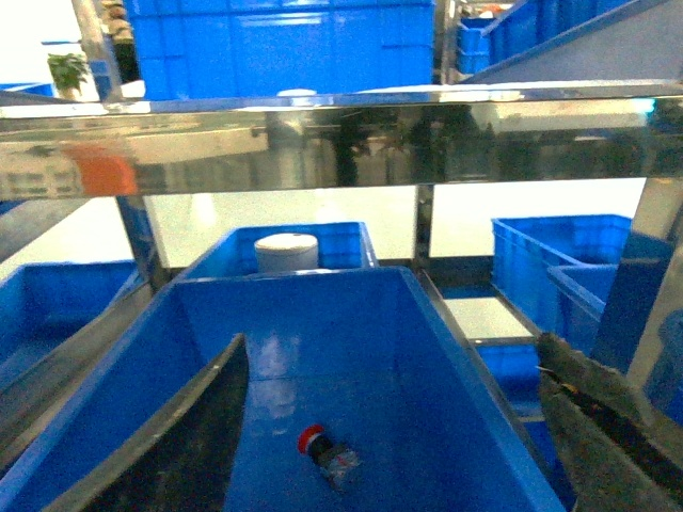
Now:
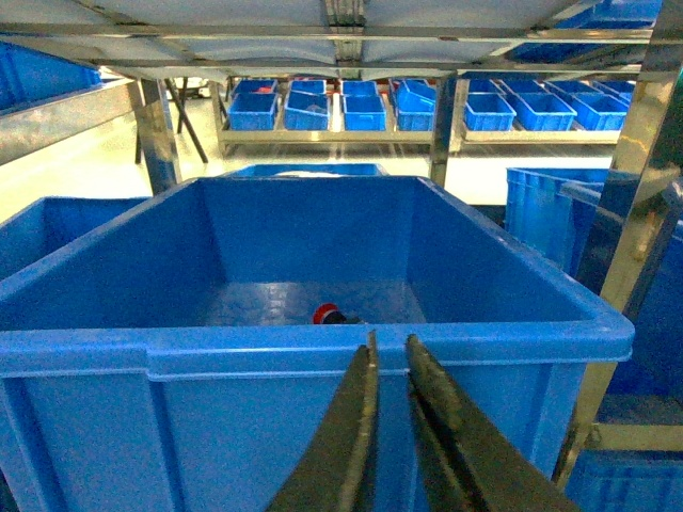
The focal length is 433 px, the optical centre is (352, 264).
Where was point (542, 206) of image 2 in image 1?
[529, 269]
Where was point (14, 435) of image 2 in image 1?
out of view
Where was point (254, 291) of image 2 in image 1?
hidden
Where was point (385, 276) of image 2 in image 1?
[373, 366]
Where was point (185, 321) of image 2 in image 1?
hidden
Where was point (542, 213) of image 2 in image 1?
[530, 276]
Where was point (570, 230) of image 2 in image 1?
[558, 314]
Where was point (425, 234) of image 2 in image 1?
[410, 337]
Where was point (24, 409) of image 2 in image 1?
out of view
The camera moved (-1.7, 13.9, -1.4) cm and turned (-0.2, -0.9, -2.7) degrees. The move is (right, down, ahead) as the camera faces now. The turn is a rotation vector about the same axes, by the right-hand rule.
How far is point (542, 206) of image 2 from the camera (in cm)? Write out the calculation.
Same point in image 1: (529, 269)
Lens distortion: small
Corrected for the turn = (529, 269) rotated by (0.2, 0.9, 2.7) degrees = (537, 276)
Shift in y = 276 - 206 = 70 px
Pixels from centre = 276 - 264 = 12 px
Depth = (focal length × move down - pixels from centre × move ahead) / shift = (433 × 13.9 - 12 × (-1.4)) / 70 = (6018.7 - (-16.8)) / 70 = 6035.5 / 70 = 86.2 cm
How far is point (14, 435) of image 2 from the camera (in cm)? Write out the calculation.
Same point in image 1: out of view, so can't triangulate
Estimated depth ≈ 20.9 cm
